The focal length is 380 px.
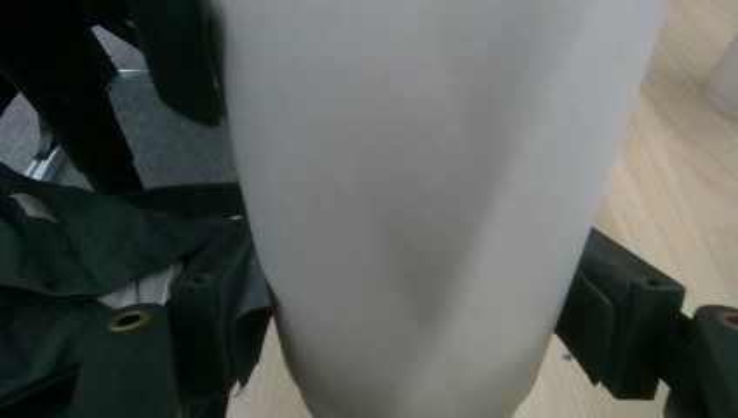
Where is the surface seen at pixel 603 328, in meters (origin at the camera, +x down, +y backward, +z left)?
(0.023, -0.071, -0.044)

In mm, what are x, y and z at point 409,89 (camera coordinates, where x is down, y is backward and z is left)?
(-14, -43, -5)

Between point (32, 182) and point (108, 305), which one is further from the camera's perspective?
point (32, 182)

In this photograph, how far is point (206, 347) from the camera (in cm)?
6.5

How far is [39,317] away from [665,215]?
0.362 m

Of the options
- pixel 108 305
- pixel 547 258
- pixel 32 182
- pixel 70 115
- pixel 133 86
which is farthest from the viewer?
pixel 133 86

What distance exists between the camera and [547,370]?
15.9 centimetres

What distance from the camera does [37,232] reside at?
260 mm

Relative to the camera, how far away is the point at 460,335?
2.49 inches

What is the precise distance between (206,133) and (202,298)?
3.520 feet

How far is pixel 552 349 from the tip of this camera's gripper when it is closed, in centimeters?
10.4

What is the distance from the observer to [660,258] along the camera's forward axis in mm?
189

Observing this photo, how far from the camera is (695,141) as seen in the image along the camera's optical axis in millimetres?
235

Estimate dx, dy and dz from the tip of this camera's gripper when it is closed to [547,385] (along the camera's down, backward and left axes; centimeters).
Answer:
(6.7, -4.3, -6.5)

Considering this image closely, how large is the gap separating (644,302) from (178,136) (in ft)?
3.690

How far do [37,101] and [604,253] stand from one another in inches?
17.89

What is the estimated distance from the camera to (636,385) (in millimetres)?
70

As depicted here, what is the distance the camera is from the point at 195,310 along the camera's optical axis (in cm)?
6.5

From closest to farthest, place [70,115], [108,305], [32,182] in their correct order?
[108,305] → [32,182] → [70,115]

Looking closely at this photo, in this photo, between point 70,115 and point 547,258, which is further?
point 70,115

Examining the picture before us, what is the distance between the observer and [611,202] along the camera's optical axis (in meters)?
0.209

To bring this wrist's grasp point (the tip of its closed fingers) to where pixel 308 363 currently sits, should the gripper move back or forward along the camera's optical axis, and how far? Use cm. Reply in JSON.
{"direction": "back", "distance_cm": 3.9}

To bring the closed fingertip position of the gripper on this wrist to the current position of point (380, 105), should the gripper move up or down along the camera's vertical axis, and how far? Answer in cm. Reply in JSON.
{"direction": "up", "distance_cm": 1.9}

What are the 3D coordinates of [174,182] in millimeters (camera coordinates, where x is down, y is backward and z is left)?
(-66, -930, 477)

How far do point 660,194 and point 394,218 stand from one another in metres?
0.228

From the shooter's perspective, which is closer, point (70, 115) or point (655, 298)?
point (655, 298)
